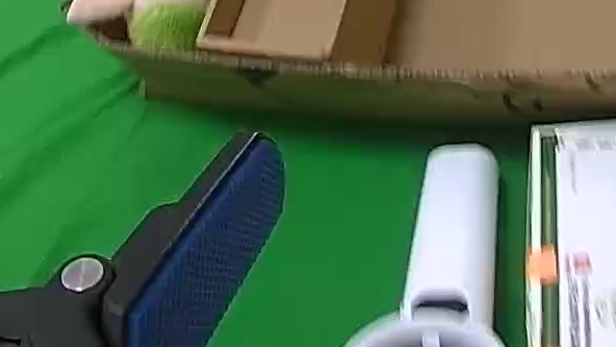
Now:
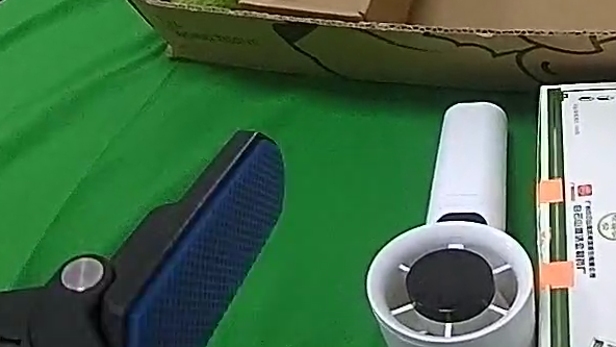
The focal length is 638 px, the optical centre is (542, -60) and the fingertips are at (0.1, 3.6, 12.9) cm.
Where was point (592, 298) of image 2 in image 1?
out of view
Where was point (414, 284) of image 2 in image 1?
out of view
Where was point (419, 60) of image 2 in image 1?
[396, 100]
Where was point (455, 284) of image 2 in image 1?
out of view
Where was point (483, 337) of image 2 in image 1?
out of view
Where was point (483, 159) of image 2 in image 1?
[467, 224]
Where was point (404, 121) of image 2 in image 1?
[386, 162]
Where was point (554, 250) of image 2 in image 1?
[545, 338]
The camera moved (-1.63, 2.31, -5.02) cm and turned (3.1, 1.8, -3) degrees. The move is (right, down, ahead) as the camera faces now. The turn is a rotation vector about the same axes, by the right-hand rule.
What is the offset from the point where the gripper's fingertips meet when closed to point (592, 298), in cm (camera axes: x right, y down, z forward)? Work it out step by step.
Same point in image 1: out of view, so can't triangulate
Estimated depth ≈ 20.6 cm
Right of the camera ≈ 1.8 cm
Down from the camera ≈ 13.0 cm
From the fingertips = (right, down, depth) - fingertips = (1.8, 13.0, 20.6) - (0.1, 3.6, 12.9) = (1.7, 9.4, 7.7) cm
Between the fingers? no
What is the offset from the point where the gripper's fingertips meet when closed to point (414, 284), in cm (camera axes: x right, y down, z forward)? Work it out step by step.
Same point in image 1: out of view, so can't triangulate
Estimated depth ≈ 18.4 cm
Right of the camera ≈ -4.2 cm
Down from the camera ≈ 11.2 cm
From the fingertips = (right, down, depth) - fingertips = (-4.2, 11.2, 18.4) - (0.1, 3.6, 12.9) = (-4.3, 7.6, 5.5) cm
Between the fingers? no
